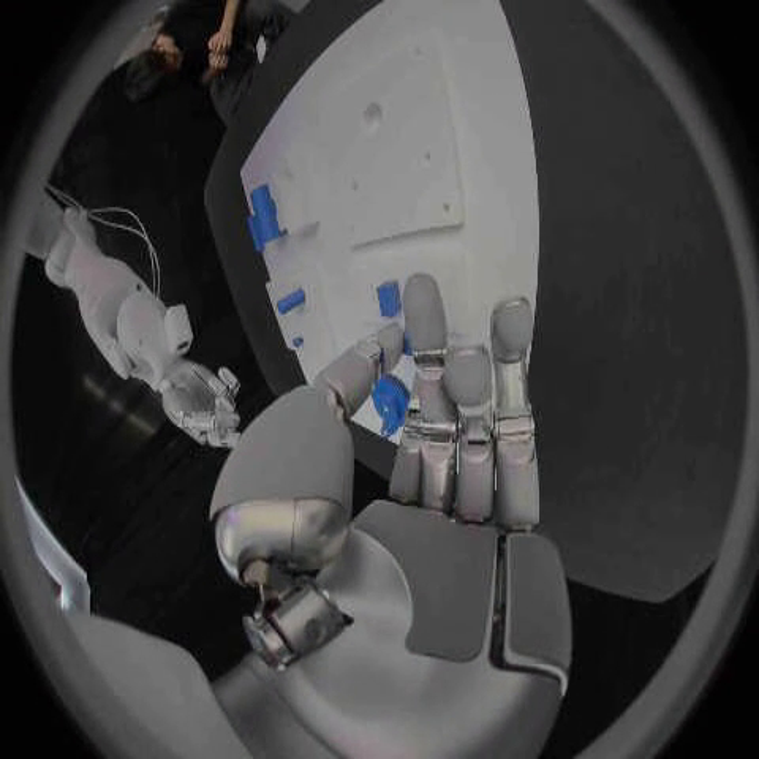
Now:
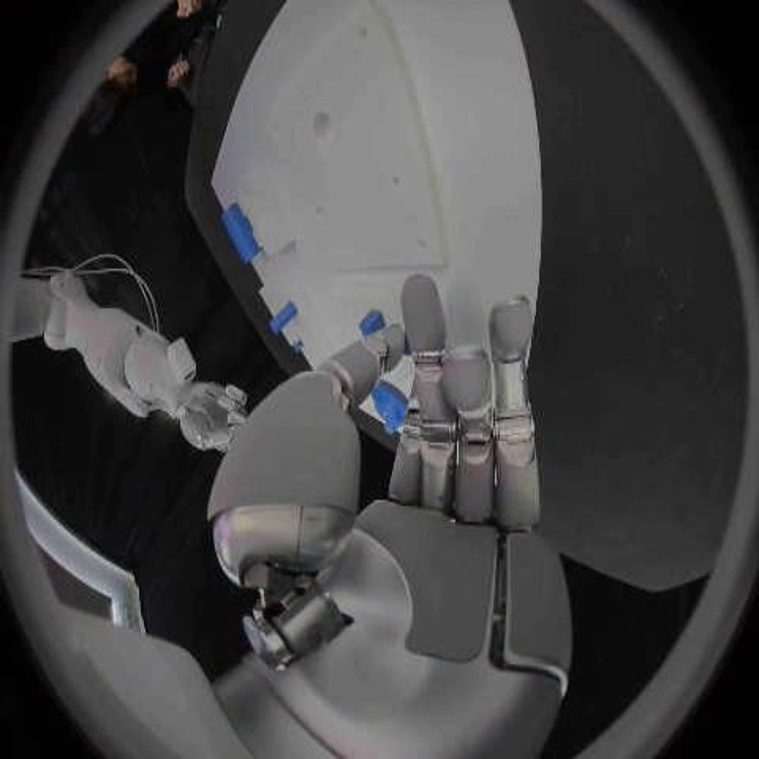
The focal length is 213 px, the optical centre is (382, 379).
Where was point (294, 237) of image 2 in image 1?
[319, 219]
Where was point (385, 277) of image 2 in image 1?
[406, 247]
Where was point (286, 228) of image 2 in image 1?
[314, 208]
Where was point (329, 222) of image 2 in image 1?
[360, 197]
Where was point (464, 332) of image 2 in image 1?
[476, 296]
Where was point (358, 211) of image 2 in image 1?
[390, 184]
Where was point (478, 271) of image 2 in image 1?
[490, 234]
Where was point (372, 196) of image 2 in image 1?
[406, 171]
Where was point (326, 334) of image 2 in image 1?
[331, 325]
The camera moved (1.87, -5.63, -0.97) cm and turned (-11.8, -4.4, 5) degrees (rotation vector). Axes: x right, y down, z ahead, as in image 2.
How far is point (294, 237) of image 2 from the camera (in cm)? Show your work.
In image 1: (319, 219)
Lens distortion: too large to triangulate
Depth by eye ≈ 17.3 cm
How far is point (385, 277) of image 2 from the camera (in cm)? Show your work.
In image 1: (406, 247)
Lens distortion: too large to triangulate
Depth by eye ≈ 14.0 cm
